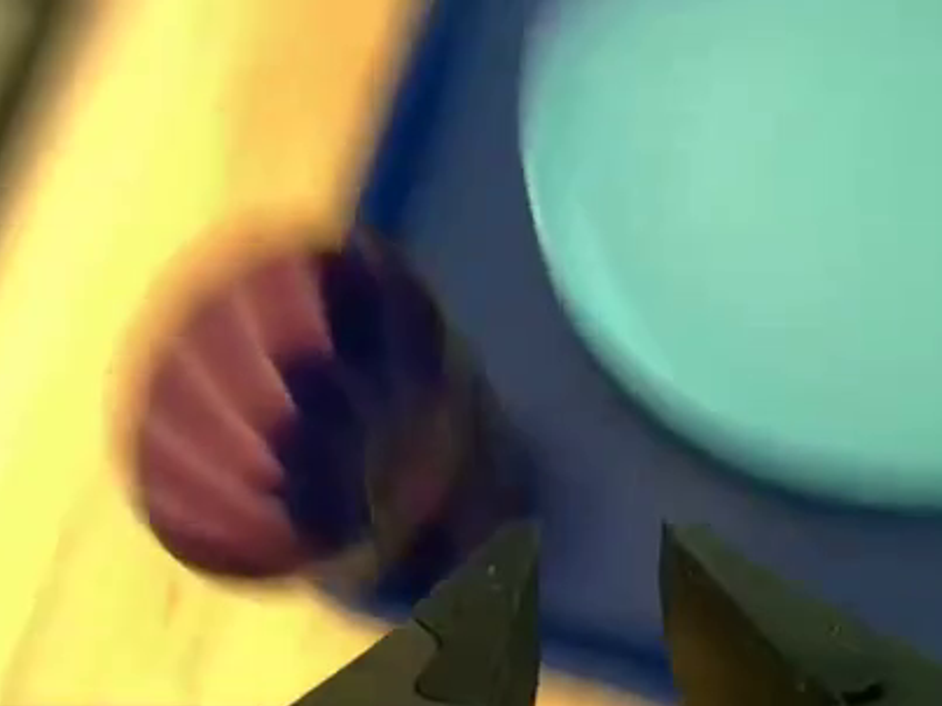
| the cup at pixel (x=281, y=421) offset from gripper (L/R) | Left 6.9 cm. |
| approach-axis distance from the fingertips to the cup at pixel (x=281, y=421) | 7.2 cm. |
